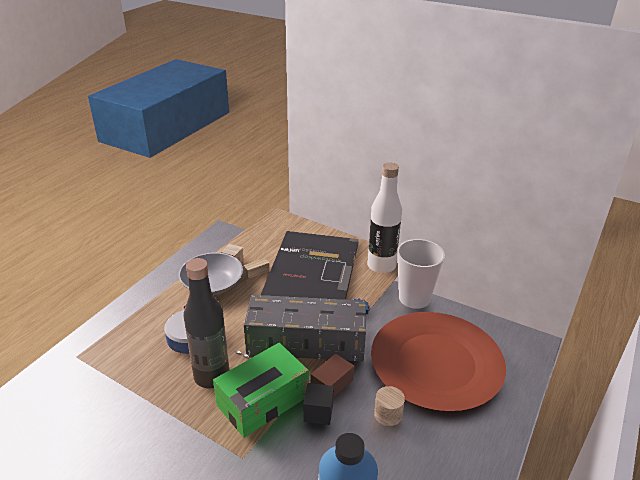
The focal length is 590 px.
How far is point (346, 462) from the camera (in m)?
0.599
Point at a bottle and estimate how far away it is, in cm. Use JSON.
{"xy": [204, 327], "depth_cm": 87.8}
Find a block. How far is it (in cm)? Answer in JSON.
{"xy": [256, 268], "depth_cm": 118.5}
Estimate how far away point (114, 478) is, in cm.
82.3
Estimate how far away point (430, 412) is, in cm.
92.2
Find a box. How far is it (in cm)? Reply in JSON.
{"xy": [261, 389], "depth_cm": 87.6}
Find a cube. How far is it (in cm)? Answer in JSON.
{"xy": [318, 403], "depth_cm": 88.2}
